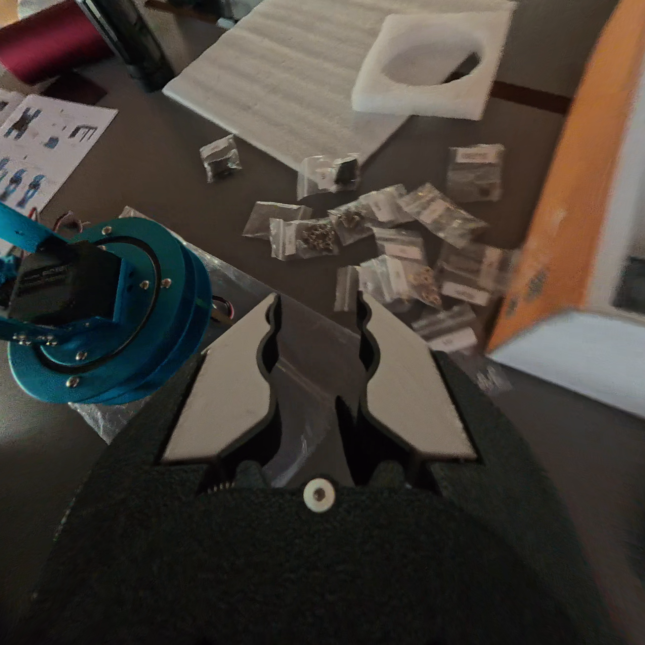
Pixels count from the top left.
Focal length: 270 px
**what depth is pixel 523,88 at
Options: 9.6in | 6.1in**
9.6in

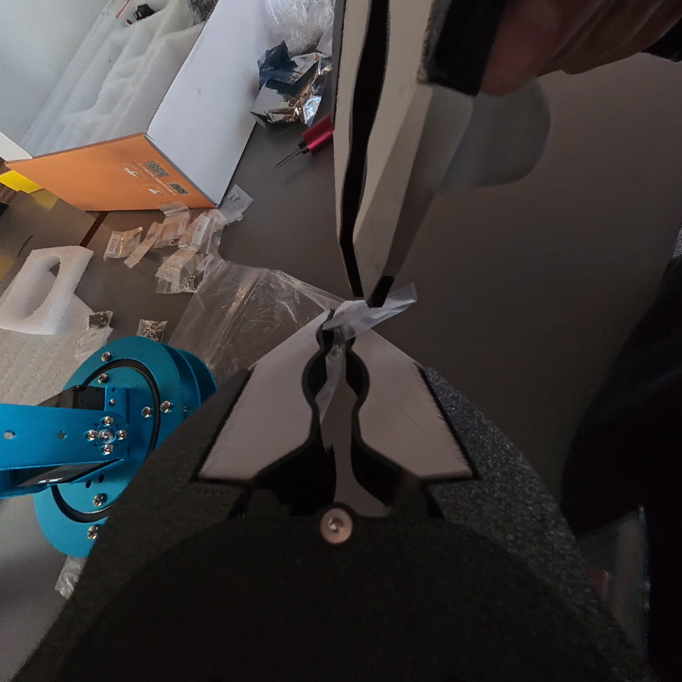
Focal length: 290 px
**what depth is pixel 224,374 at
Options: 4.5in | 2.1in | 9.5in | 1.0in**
9.5in

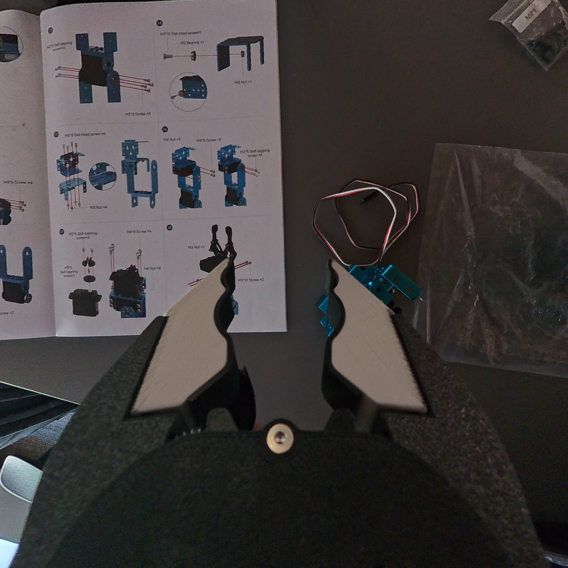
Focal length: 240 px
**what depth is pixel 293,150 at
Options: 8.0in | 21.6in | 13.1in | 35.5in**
8.0in

